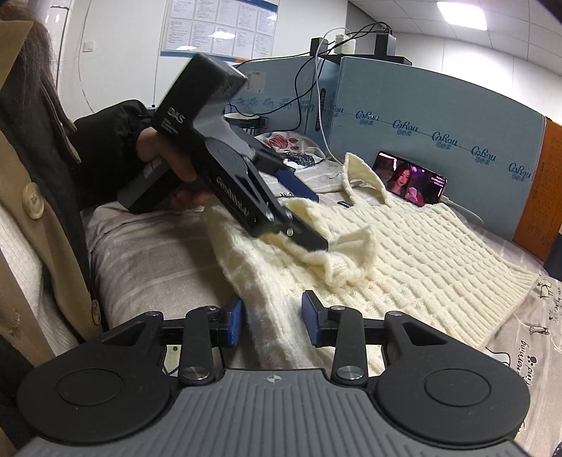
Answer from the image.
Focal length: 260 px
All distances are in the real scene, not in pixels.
Tell me the distance between point <147, 322> and point <286, 13>.
about 126.3 inches
checking depth order, point <286, 13> or point <172, 100> nearer the camera?
point <172, 100>
camera to point <171, 97> distance pls
about 6.6 inches
How far is point <383, 66> from where the picture was taken?
about 17.0 inches
How far is point <140, 297> from where the picture was taken?
about 6.2 inches
From point <171, 97>, how far is point <469, 319>?
about 11.4 inches
Tell me how far it is between point <140, 297> and point <383, 66>.
about 22.8 inches
